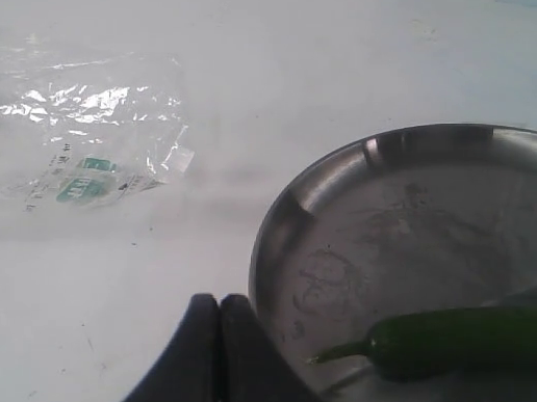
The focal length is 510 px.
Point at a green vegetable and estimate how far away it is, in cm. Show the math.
Position in the image: (490, 338)
Opposite edges: (426, 313), (430, 375)
Size in the image = sqrt((430 - 426)^2 + (375 - 313)^2) = 62 px
Real size: about 2.6 cm
Distance from the camera = focal length * real size / size in the image = 510 * 2.6 / 62 = 21.4 cm
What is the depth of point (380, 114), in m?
0.379
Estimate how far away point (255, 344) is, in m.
0.091
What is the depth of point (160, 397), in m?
0.075
